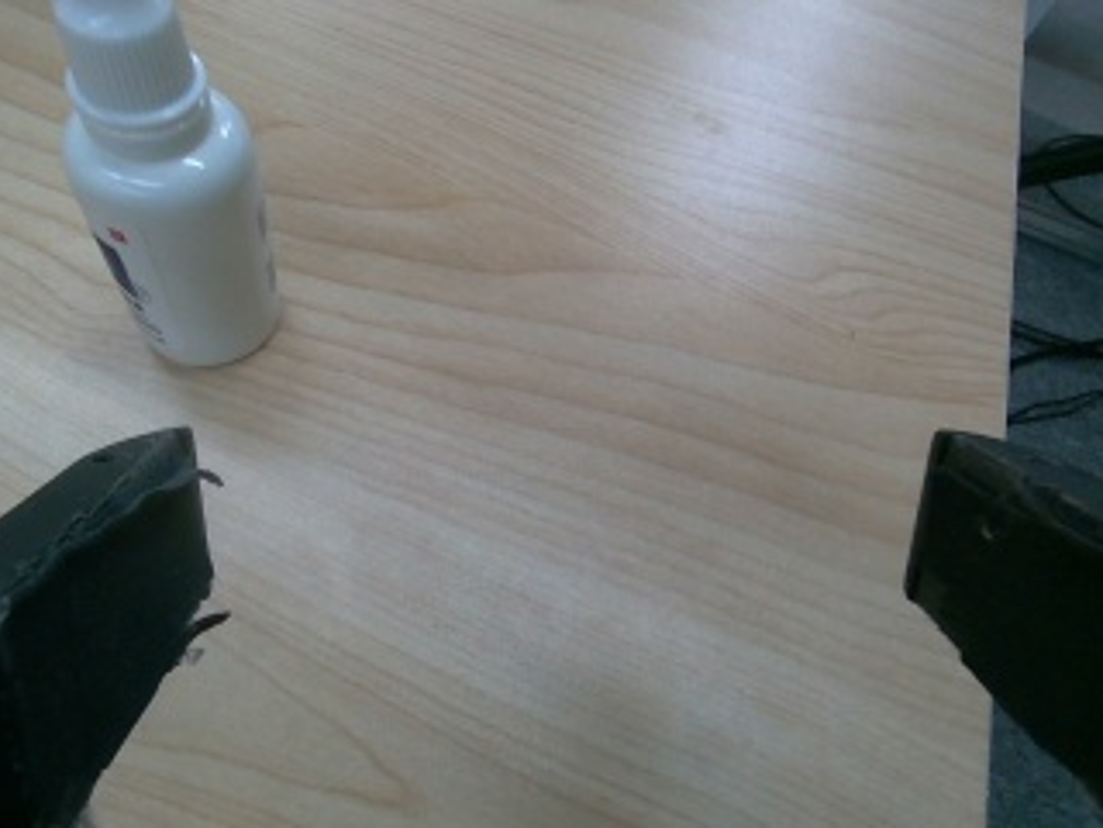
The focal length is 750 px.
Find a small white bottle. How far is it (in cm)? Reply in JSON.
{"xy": [160, 139], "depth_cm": 11.4}
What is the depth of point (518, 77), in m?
0.22
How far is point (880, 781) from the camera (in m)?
0.14
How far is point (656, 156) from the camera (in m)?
0.21
